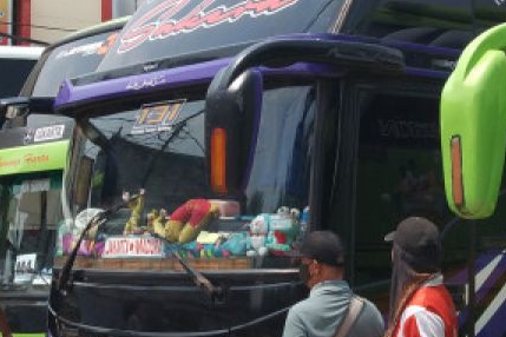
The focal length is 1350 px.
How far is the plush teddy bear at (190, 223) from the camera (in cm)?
731.2
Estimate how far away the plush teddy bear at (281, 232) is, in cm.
692.6
